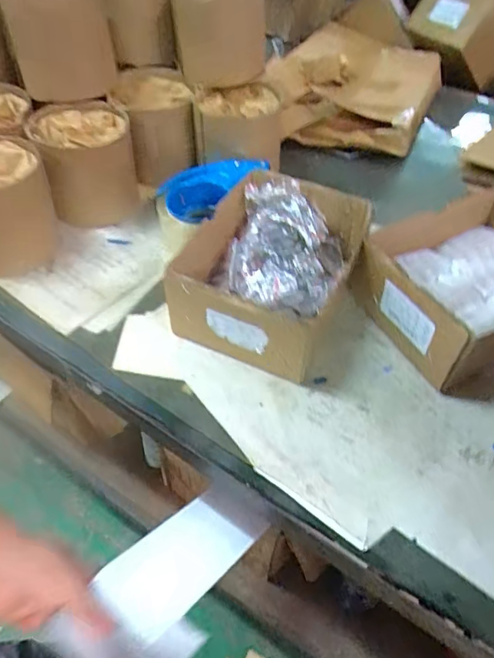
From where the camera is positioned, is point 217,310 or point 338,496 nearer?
point 338,496

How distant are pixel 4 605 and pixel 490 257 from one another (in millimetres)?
578

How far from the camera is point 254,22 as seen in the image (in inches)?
26.83

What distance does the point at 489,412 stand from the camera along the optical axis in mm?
463

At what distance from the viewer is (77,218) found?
0.649 m

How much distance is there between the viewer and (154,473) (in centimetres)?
87.7

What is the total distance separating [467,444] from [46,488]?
3.449 ft

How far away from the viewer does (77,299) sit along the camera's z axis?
21.51 inches

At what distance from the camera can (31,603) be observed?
1.378 feet

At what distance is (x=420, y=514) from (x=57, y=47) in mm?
684

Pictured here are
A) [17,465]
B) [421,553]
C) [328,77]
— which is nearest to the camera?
[421,553]

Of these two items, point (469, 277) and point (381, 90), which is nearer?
point (469, 277)

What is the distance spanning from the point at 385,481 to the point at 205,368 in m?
0.199

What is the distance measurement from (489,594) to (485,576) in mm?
12

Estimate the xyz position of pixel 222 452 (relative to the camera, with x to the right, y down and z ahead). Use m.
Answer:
(-0.021, 0.109, 0.436)

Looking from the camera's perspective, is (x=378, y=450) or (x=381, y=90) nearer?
(x=378, y=450)

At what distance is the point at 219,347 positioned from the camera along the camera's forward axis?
50.9 cm

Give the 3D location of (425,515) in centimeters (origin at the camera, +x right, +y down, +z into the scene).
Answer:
(14.6, 15.3, 40.1)

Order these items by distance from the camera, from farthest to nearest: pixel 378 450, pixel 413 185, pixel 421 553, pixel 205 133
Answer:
pixel 413 185, pixel 205 133, pixel 378 450, pixel 421 553

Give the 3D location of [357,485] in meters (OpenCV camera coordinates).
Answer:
(0.094, 0.134, 0.418)

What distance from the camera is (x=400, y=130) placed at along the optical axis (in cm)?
72.3

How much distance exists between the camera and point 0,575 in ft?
1.268

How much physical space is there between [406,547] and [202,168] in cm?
47.6
